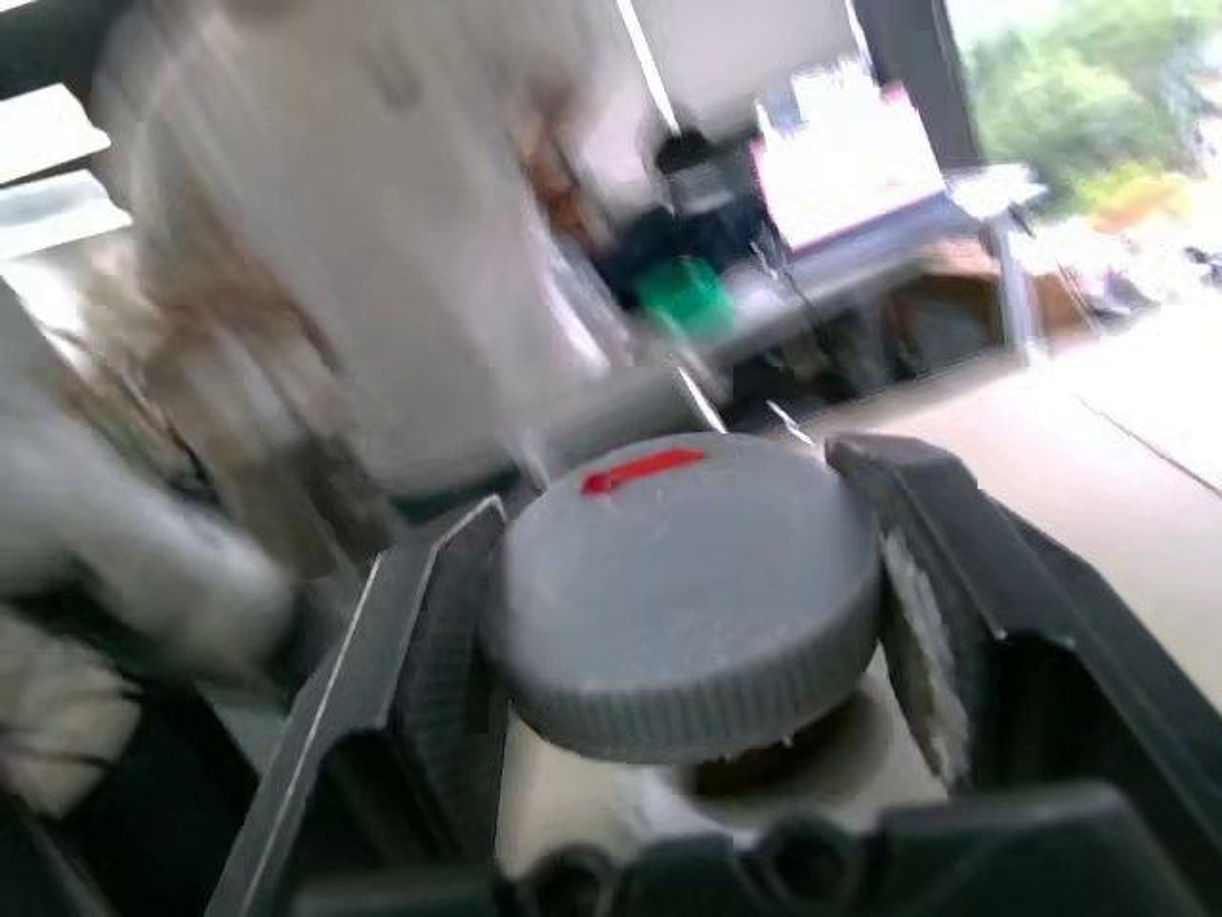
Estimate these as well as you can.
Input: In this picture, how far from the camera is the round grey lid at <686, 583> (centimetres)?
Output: 8
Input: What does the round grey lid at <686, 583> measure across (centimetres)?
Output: 4
